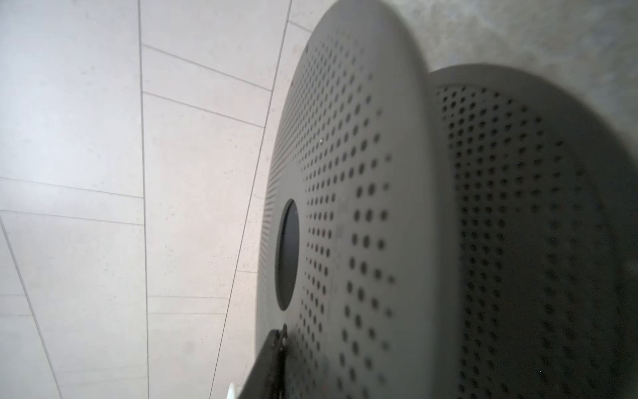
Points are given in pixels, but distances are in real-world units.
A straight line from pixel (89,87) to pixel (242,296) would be 31.4cm long.
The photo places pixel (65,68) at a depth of 19.9cm.
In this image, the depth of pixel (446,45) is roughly 12.7cm.
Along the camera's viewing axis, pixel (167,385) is 45.8cm out.
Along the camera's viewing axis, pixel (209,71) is 22.5cm out.
